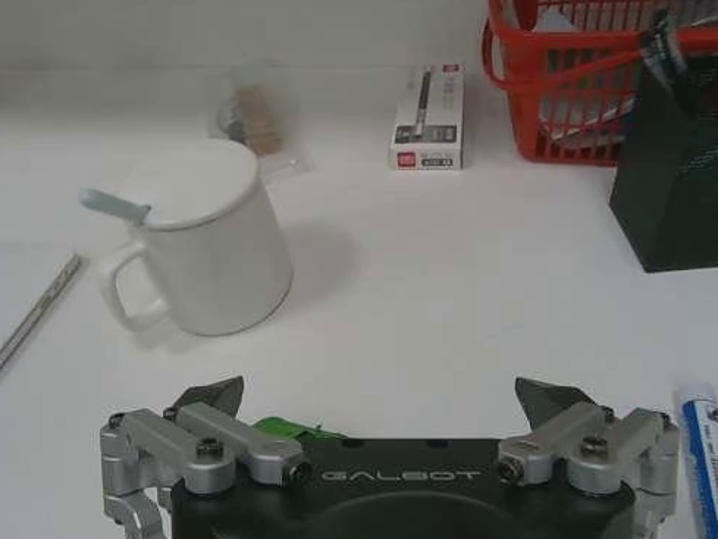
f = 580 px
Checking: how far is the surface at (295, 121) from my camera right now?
about 54.9 centimetres

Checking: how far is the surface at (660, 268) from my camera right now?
about 36.6 centimetres

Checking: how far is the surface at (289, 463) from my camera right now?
about 11.7 centimetres

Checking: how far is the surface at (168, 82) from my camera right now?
about 63.7 centimetres

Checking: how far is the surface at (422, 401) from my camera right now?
about 32.4 centimetres

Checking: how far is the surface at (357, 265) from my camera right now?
about 40.4 centimetres

